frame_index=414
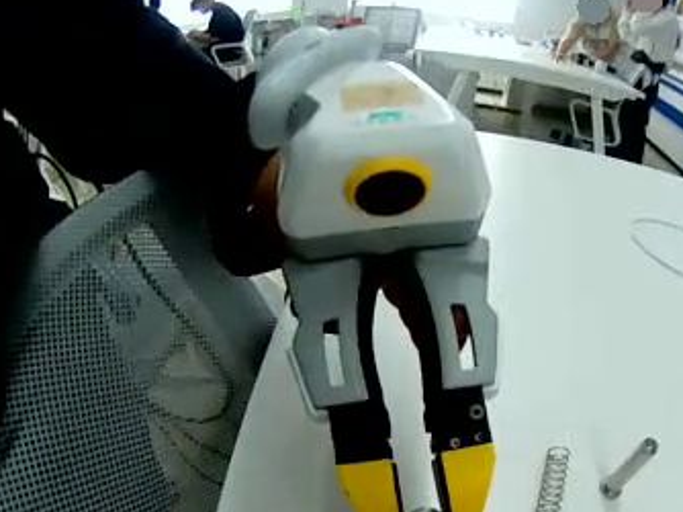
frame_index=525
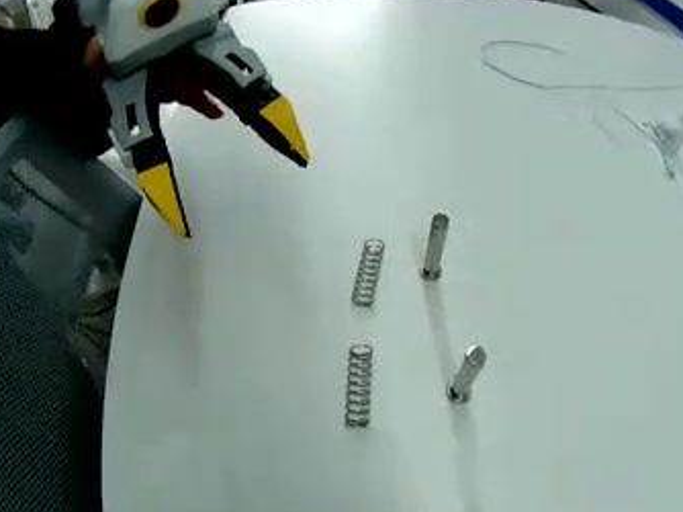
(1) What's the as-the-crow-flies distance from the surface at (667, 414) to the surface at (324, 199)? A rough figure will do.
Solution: Around 32 cm, point to point.
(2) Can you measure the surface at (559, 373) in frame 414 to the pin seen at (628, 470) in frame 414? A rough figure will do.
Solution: Approximately 11 cm.
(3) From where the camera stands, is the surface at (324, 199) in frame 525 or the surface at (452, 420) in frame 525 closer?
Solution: The surface at (452, 420) in frame 525 is closer to the camera.
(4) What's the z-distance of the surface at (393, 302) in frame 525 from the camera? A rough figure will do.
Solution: That's 30 cm.
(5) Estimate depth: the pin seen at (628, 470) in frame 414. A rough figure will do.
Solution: It's about 19 cm away.
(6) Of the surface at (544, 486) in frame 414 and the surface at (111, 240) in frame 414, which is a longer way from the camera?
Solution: It would be the surface at (111, 240) in frame 414.
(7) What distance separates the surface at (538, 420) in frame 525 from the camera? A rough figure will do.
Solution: Looks like 24 cm.
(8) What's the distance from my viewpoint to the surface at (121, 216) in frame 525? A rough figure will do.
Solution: The camera is 38 cm from the surface at (121, 216) in frame 525.
